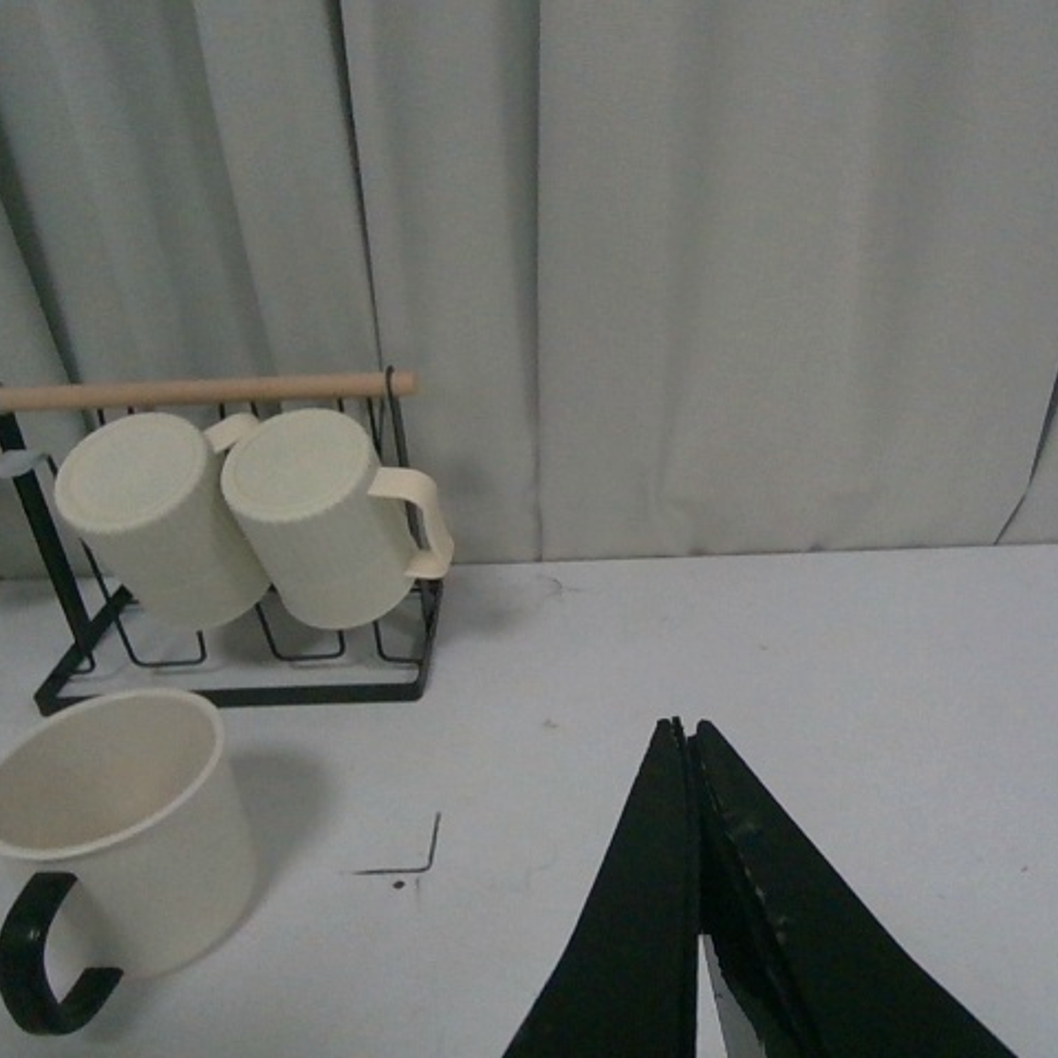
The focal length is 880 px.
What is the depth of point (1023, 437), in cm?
58.7
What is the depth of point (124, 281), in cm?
48.5
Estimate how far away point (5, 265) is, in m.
0.489
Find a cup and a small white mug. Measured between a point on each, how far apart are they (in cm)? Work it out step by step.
Cup: at (115, 805), depth ≈ 38.9 cm
Small white mug: at (139, 483), depth ≈ 41.6 cm
Gap in the image plane ≈ 14.5 cm
Depth gap = 41.6 - 38.9 = 2.7 cm
Distance = √(gap in the image plane² + depth gap²) = √(14.5² + 2.7²) = 14.7 cm
